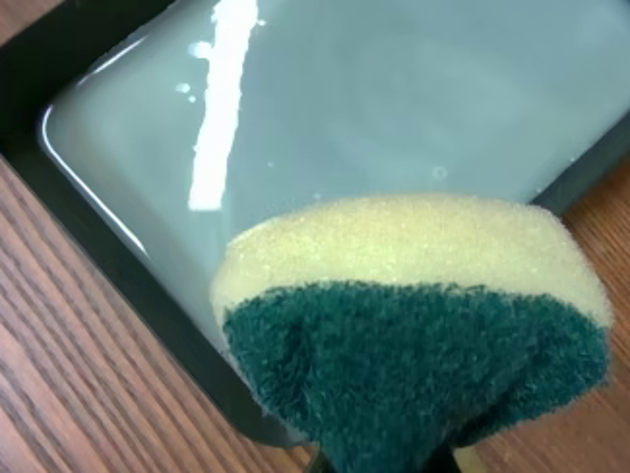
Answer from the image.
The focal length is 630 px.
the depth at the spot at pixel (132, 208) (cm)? I'd say 27.7 cm.
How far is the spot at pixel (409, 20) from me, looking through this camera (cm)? It's 28.7 cm away.
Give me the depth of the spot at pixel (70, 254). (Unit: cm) Estimated at 27.8 cm.
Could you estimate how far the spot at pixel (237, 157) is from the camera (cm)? The spot at pixel (237, 157) sits about 27.9 cm away.
